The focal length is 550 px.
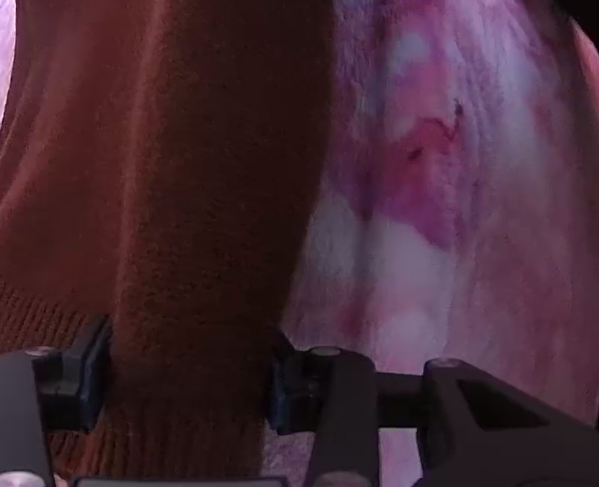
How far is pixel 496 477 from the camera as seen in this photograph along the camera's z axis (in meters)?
0.067

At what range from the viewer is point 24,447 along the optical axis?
67mm

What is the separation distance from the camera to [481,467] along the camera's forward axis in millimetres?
69

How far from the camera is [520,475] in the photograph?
67 mm

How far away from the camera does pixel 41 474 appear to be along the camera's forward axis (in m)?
0.062

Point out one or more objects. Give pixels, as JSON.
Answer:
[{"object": "pink bedspread", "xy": [437, 135]}, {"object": "rust-brown knitted sweater", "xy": [192, 76]}]

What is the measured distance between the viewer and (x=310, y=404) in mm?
106
